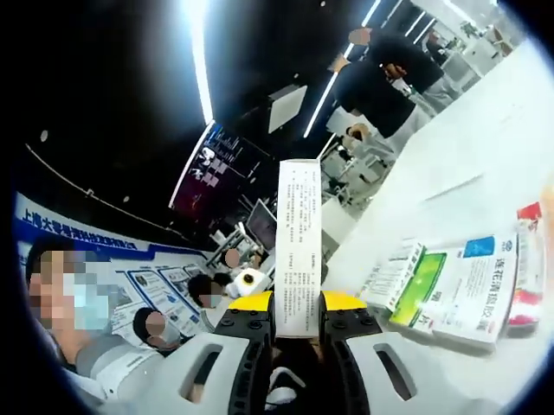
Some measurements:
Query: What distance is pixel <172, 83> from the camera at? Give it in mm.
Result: 1341 millimeters from the camera.
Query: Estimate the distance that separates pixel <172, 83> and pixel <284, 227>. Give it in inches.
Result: That's roughly 90.9 inches.
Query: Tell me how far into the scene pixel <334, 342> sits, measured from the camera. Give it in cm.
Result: Maybe 5.9 centimeters.
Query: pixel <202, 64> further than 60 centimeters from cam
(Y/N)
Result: Y
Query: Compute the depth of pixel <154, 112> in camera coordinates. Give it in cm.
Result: Depth: 146.5 centimeters.
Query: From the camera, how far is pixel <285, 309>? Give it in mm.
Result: Roughly 96 millimeters.
